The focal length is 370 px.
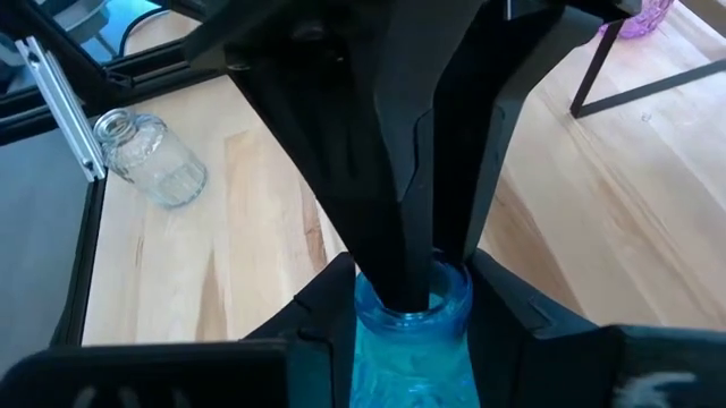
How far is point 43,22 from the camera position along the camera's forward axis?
0.369 meters

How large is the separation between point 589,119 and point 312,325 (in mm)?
361

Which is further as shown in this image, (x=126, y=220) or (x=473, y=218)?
(x=126, y=220)

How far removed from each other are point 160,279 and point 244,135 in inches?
6.64

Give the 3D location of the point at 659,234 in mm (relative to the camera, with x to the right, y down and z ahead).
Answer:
(222, 23, 281)

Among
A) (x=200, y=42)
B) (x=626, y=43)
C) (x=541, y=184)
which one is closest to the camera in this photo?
(x=200, y=42)

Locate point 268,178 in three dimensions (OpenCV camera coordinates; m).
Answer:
(-0.103, -0.026, 0.370)

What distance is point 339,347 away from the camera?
7.6 centimetres

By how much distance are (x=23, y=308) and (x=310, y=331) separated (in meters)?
0.435

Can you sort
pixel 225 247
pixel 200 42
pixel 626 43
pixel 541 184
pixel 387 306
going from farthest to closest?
pixel 626 43 > pixel 225 247 > pixel 541 184 > pixel 387 306 > pixel 200 42

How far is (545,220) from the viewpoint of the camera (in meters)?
0.301

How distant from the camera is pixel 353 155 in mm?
76

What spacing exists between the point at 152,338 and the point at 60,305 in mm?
110

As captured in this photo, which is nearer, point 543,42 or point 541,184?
point 543,42

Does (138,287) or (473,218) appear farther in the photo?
(138,287)

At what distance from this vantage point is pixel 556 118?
13.59 inches

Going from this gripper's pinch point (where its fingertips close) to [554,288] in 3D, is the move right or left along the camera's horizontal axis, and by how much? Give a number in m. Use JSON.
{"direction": "right", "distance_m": 0.127}

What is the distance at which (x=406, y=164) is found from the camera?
74 mm

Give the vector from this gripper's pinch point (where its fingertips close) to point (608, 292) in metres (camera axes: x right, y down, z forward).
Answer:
(0.164, 0.046, 0.159)

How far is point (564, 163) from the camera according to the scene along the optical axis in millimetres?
322

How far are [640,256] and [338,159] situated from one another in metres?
0.292

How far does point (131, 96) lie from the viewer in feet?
1.498

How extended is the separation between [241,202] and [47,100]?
9.75 inches

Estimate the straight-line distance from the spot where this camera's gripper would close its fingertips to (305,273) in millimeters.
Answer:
221

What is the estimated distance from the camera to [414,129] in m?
0.072

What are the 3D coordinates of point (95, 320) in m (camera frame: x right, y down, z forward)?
(-0.248, 0.104, 0.329)

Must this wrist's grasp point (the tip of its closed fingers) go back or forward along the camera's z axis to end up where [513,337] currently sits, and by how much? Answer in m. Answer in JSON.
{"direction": "back", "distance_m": 0.040}
